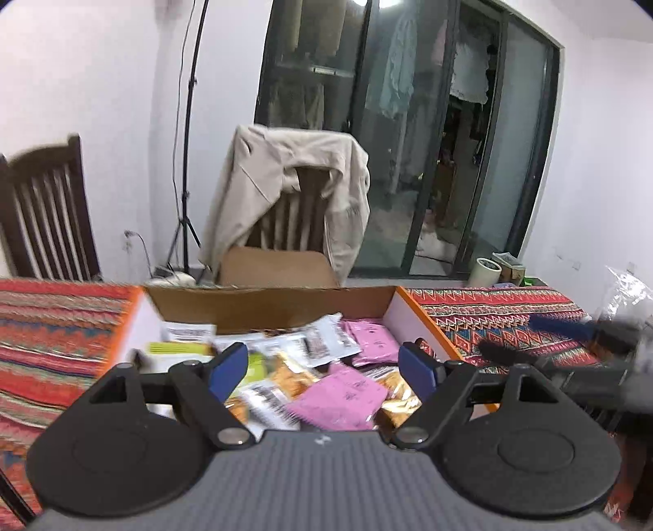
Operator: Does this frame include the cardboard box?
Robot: yep
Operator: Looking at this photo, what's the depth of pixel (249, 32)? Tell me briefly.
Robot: 121.7 cm from the camera.
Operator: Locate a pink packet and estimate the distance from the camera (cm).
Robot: (343, 396), 25.5 cm
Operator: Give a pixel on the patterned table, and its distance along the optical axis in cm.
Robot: (490, 319), 48.0 cm
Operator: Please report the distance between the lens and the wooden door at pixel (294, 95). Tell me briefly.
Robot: I don't see any wooden door in this image.
